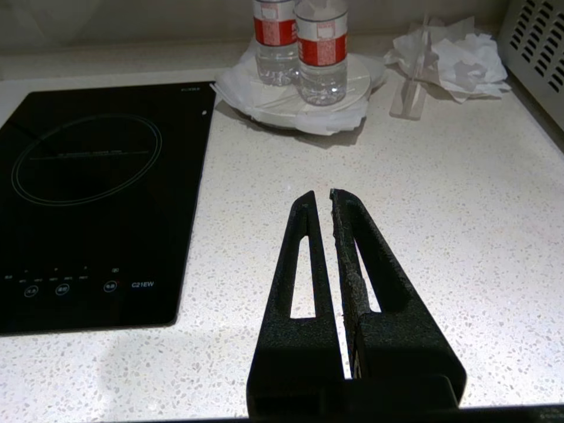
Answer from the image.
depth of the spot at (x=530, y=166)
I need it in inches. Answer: approx. 17.9 inches
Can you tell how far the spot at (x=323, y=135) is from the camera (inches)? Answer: approx. 20.3 inches
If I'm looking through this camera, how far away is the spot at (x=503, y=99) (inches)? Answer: approx. 21.6 inches
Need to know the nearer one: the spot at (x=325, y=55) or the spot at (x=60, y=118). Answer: the spot at (x=325, y=55)
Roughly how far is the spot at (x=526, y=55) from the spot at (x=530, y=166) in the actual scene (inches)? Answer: approx. 7.2 inches
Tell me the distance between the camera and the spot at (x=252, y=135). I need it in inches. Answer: approx. 20.7 inches
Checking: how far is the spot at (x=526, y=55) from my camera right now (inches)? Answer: approx. 20.5 inches
